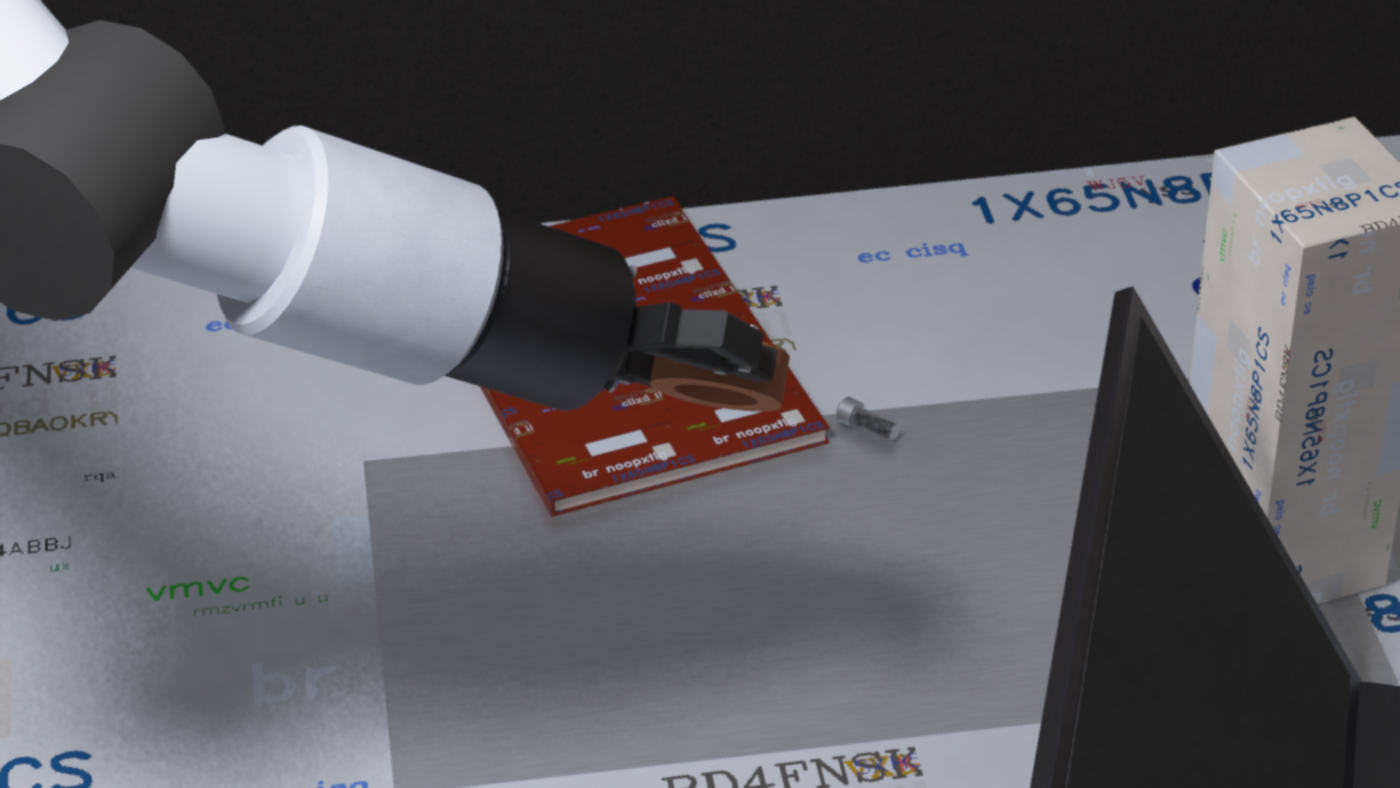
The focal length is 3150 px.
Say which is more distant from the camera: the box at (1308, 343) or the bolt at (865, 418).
the bolt
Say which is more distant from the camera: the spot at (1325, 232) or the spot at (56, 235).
the spot at (1325, 232)
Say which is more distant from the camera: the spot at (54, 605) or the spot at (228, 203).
the spot at (54, 605)
